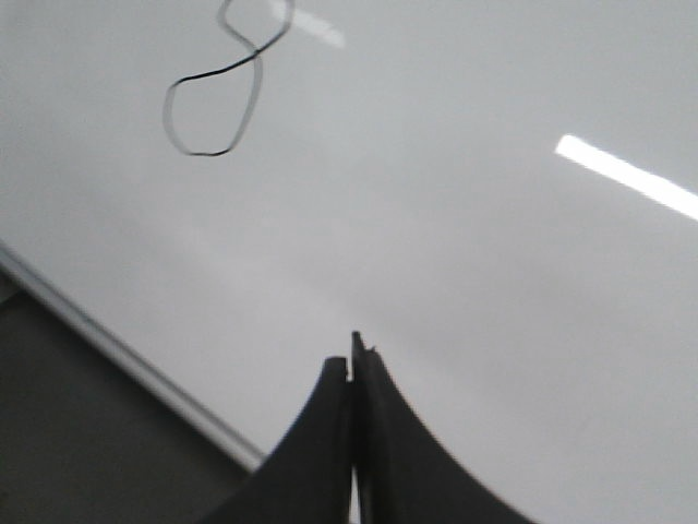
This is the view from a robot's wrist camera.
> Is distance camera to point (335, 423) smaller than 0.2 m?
yes
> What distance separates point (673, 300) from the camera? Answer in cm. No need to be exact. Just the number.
28
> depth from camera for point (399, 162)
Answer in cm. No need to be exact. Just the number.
33
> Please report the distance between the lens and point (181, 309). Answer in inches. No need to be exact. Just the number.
17
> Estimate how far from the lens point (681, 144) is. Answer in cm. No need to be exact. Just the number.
27
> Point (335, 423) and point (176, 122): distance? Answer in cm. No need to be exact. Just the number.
36
